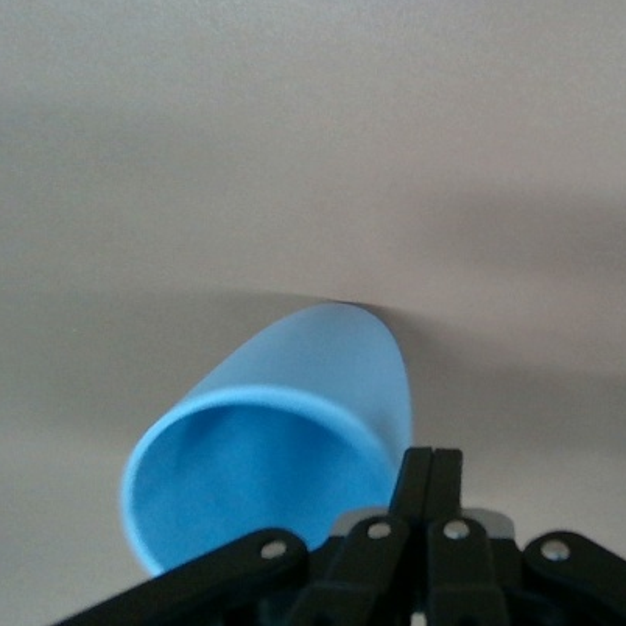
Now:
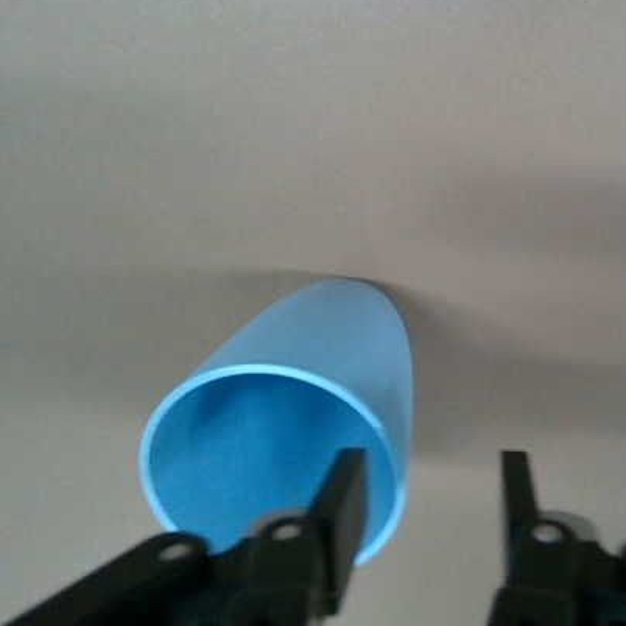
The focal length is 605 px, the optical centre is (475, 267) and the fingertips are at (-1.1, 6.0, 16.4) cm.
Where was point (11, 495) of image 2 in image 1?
out of view
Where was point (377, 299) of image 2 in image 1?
[372, 324]
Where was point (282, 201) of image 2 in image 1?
[274, 224]
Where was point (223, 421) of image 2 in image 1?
[212, 451]
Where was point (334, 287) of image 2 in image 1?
[327, 311]
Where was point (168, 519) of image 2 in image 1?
[150, 556]
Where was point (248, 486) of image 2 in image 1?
[236, 519]
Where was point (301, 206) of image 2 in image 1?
[293, 228]
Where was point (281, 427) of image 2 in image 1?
[273, 456]
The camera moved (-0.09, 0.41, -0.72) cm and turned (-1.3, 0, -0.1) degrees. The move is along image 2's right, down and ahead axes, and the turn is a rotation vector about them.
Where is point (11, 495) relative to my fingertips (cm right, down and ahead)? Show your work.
Same point in image 1: out of view, so can't triangulate
Depth ≈ 29.7 cm
Right of the camera ≈ -23.1 cm
Down from the camera ≈ 11.4 cm
Offset = (right, down, depth) − fingertips = (-23.1, 11.4, 29.7) − (-1.1, 6.0, 16.4) = (-22.0, 5.4, 13.3) cm
If I closed now, would that point be between the fingertips? no
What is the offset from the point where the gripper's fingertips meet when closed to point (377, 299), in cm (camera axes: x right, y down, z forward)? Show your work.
Same point in image 1: (372, 324)
Lens distortion: small
Corrected for the turn = (372, 324) rotated by (1.3, 0, 0.1) degrees = (372, 310)
Shift in y = 310 − 299 = 11 px
Pixels from centre = 310 − 267 = 43 px
Depth = (focal length × move down − pixels from centre × move ahead) ÷ shift = (605 × 0.41 − 43 × (-0.72)) ÷ 11 = (248.05 − (-30.96)) ÷ 11 = 279.01 ÷ 11 = 25.4 cm
Right of the camera = (x − centre x) × depth ÷ focal length = (377 − 475) × 25.4 ÷ 605 = -4.1 cm
Down from the camera = (y − centre y) × depth ÷ focal length = (299 − 267) × 25.4 ÷ 605 = 1.3 cm
Offset = (right, down, depth) − fingertips = (-4.1, 1.3, 25.4) − (-1.1, 6.0, 16.4) = (-3.0, -4.7, 9.0) cm
If I closed now, would that point be between the fingertips? no
